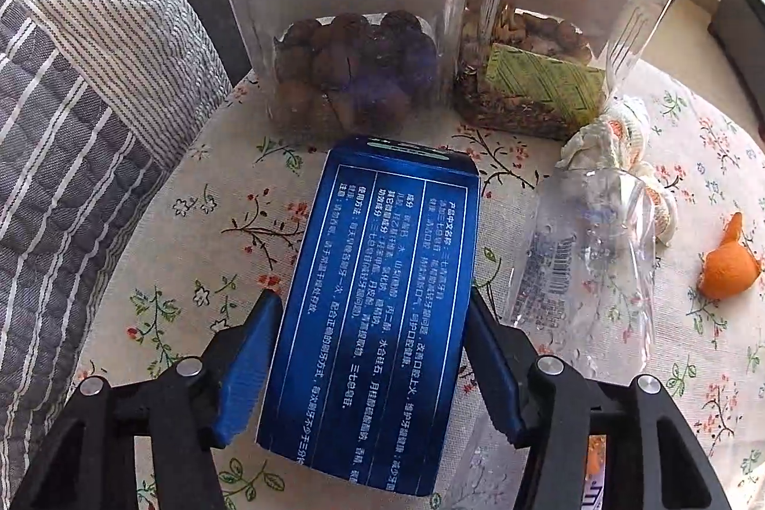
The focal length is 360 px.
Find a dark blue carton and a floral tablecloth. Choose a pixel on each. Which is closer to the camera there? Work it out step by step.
Dark blue carton: pixel (377, 306), depth ≈ 10.2 cm
Floral tablecloth: pixel (203, 225), depth ≈ 15.7 cm
Compare the depths: 10.2 < 15.7
Closer to the camera: dark blue carton
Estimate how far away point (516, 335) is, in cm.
8.8
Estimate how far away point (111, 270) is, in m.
0.159
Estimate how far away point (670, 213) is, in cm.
13.2
